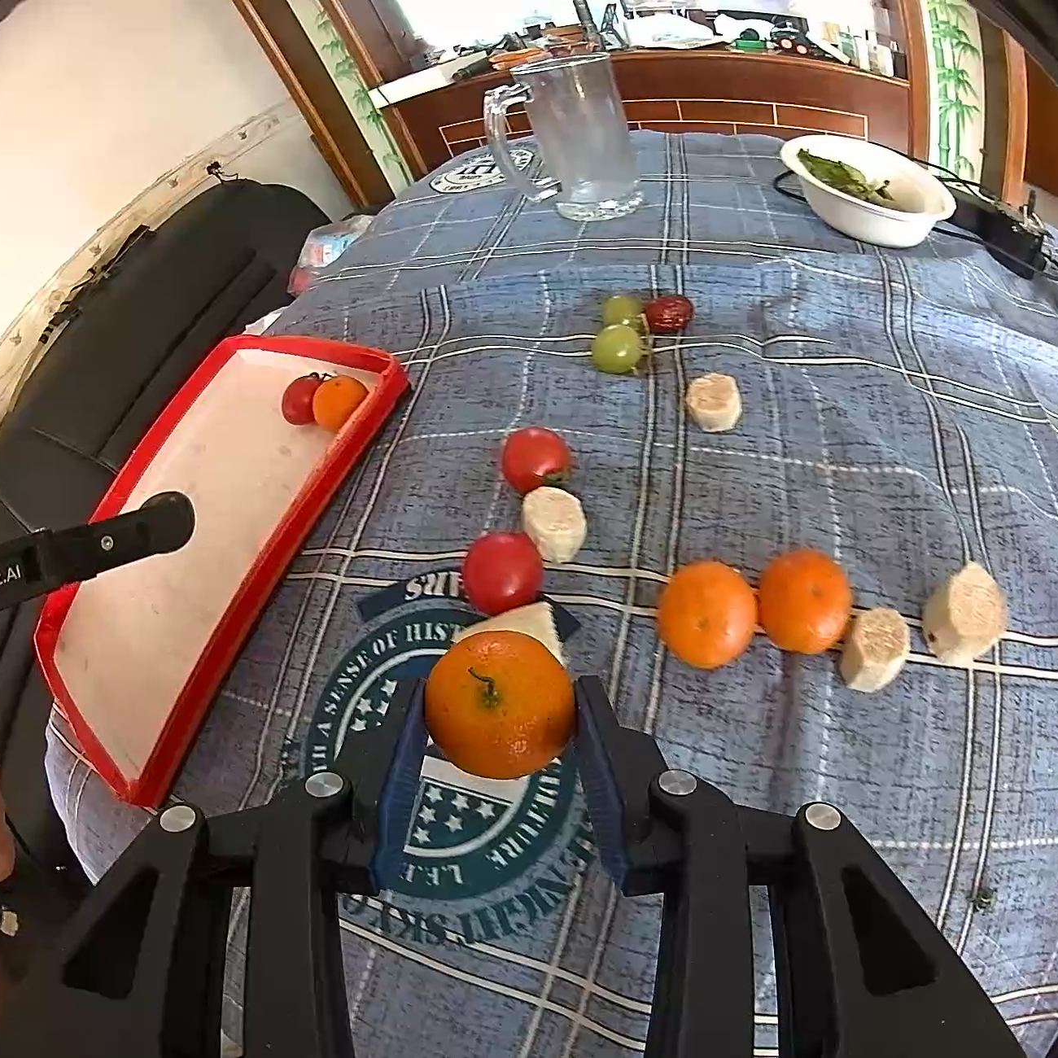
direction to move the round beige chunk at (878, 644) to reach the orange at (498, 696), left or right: left
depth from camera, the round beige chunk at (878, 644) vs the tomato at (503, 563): closer
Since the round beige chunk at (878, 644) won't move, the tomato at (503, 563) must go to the right in the image to meet it.
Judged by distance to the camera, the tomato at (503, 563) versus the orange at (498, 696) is farther.
